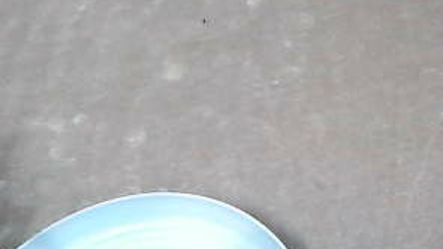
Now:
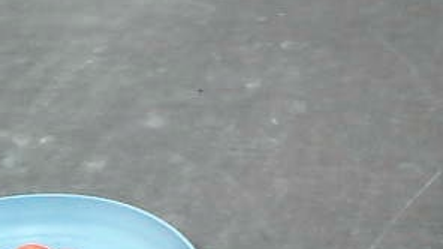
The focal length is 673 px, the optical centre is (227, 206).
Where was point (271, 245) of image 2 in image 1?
[327, 193]
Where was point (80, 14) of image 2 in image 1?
out of view
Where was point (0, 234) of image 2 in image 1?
[87, 243]
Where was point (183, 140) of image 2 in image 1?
[208, 89]
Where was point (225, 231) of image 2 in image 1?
[281, 187]
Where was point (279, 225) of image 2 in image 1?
[328, 169]
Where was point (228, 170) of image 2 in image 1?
[262, 115]
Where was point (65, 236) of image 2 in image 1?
[143, 231]
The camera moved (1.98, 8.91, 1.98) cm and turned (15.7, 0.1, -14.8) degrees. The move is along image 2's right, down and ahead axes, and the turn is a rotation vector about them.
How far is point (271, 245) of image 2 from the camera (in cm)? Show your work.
Same point in image 1: (327, 193)
Lens distortion: small
With the camera's turn undone = (327, 193) rotated by (-15.7, -0.1, 14.8) degrees = (305, 406)
Shift in y = 406 - 245 = 161 px
Pixels from centre = 406 - 206 = 200 px
Depth = (focal length * move down - pixels from centre * move ahead) / shift = (673 * 8.91 - 200 * 1.98) / 161 = (5996.43 - 396) / 161 = 5600.43 / 161 = 34.8 cm
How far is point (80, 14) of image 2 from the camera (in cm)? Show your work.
Same point in image 1: out of view, so can't triangulate
Estimated depth ~ 67.7 cm
